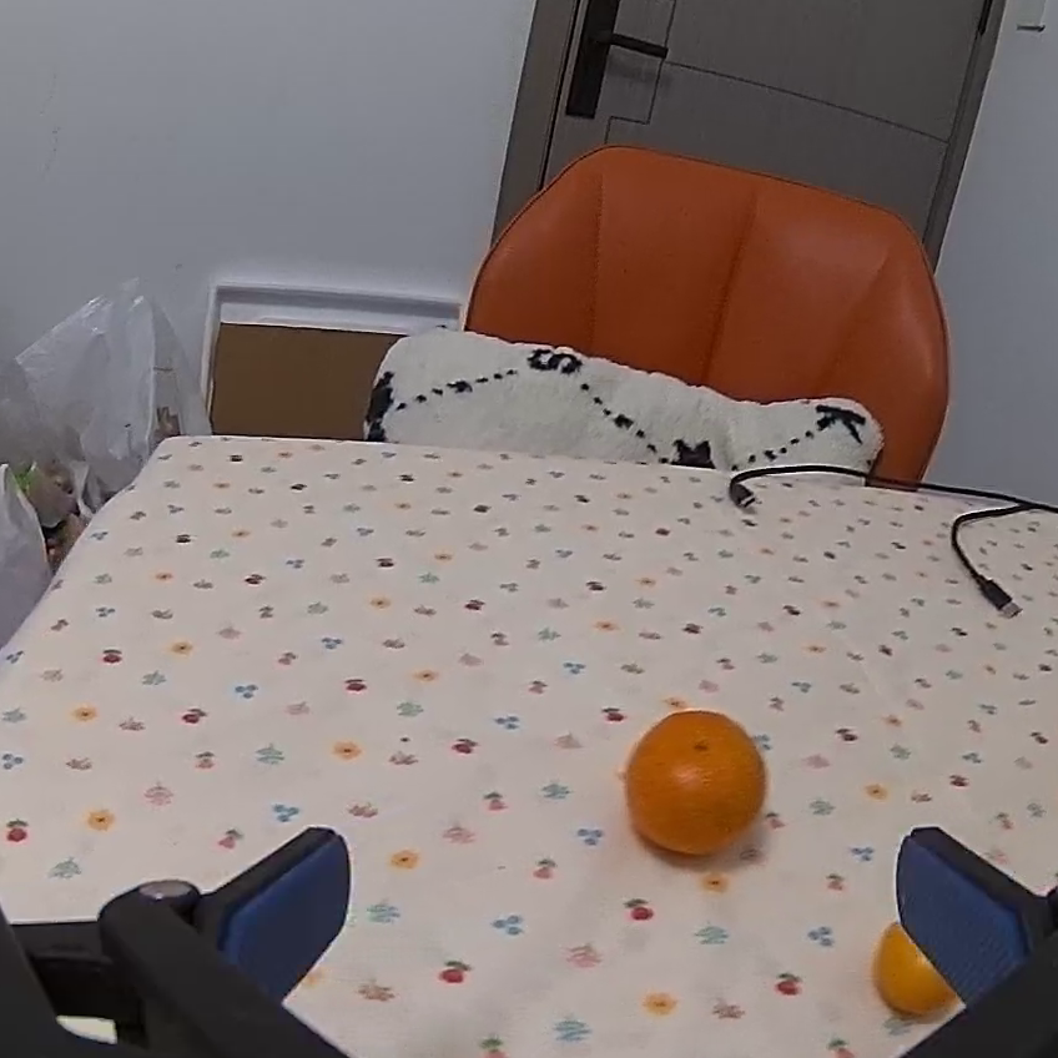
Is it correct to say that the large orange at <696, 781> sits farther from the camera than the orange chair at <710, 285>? no
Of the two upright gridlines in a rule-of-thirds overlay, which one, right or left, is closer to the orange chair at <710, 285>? right
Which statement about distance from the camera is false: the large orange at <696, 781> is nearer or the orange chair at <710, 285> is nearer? the orange chair is nearer
